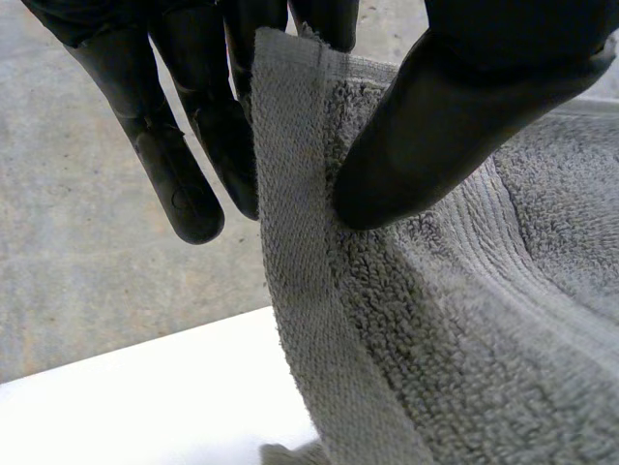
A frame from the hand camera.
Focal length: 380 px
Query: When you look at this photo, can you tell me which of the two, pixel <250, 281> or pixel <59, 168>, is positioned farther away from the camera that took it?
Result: pixel <250, 281>
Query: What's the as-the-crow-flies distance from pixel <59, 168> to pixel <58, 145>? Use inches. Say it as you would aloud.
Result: one inch
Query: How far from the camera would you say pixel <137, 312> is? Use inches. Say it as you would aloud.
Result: nineteen inches
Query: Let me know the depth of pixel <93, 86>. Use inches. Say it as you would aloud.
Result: eighteen inches
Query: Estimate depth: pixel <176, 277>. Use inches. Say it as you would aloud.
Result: twenty inches
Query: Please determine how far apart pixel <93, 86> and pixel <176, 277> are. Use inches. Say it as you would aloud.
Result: ten inches
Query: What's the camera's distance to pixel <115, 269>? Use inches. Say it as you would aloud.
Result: eighteen inches
